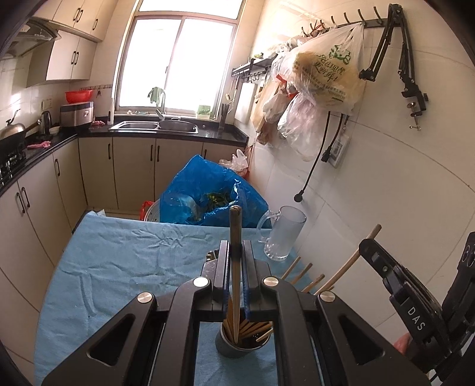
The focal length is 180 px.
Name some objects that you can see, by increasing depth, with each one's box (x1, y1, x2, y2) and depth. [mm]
- white plastic bag: [279, 23, 365, 115], 349 mm
- clear glass mug: [257, 206, 307, 261], 452 mm
- white power strip: [329, 134, 350, 168], 524 mm
- white plastic bag: [278, 93, 328, 162], 607 mm
- blue plastic bag: [160, 155, 268, 228], 756 mm
- white plastic bag: [219, 149, 249, 176], 1220 mm
- stainless steel sink: [109, 120, 198, 134], 1309 mm

